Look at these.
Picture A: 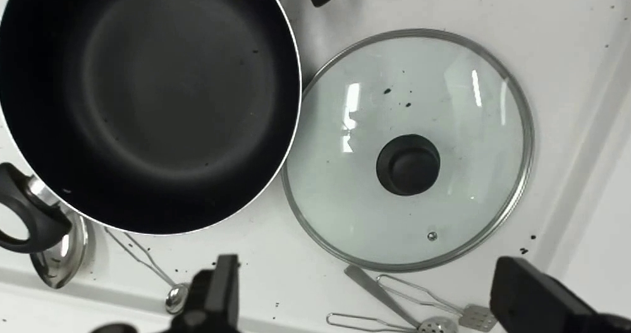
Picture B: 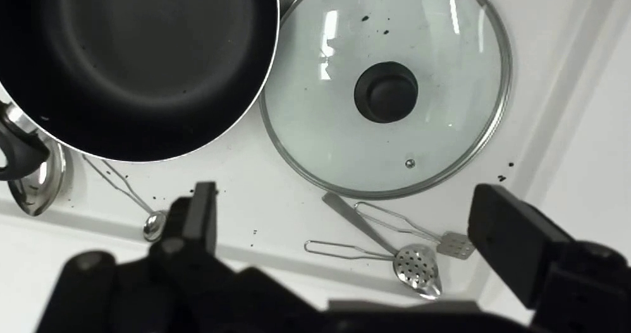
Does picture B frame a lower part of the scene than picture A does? yes
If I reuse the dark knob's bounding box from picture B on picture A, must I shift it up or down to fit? down
